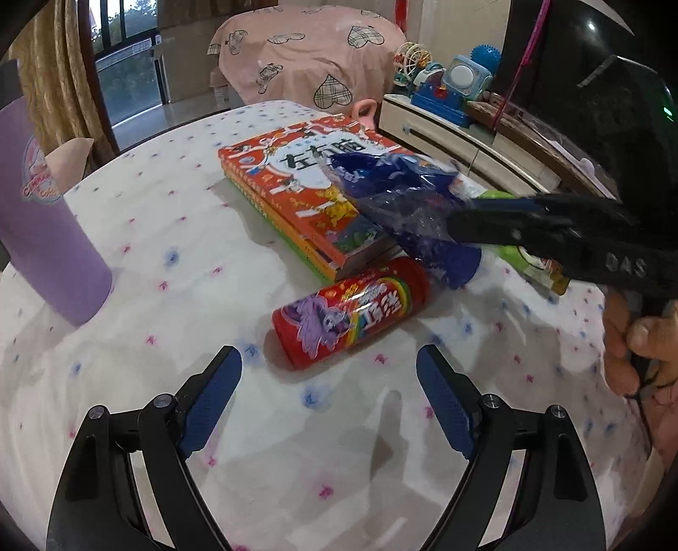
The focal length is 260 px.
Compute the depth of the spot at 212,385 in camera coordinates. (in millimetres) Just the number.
85
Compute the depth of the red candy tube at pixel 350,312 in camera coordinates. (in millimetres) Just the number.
131
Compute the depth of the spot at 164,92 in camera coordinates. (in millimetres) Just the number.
2103
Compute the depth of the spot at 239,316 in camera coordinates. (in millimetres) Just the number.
152
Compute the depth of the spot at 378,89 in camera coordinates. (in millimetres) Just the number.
1126
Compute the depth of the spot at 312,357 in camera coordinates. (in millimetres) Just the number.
123
